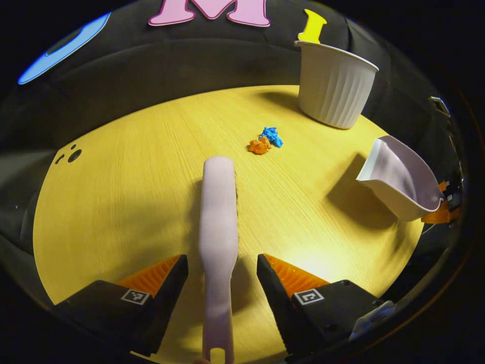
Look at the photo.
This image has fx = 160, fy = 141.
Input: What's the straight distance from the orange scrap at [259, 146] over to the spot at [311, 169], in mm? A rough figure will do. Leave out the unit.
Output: 95
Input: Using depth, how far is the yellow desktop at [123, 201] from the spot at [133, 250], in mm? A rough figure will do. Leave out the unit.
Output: 85
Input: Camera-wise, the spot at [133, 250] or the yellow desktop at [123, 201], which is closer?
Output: spot at [133, 250]
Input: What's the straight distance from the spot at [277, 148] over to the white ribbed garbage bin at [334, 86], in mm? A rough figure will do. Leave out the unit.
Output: 229
